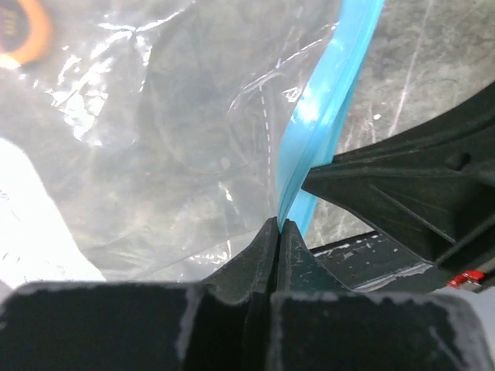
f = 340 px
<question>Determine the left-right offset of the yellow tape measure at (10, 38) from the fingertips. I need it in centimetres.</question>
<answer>19.3 centimetres to the left.</answer>
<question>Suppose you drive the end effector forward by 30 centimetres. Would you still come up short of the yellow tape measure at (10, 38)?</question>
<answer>No.</answer>
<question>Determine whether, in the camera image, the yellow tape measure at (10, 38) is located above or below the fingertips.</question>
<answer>Above.</answer>
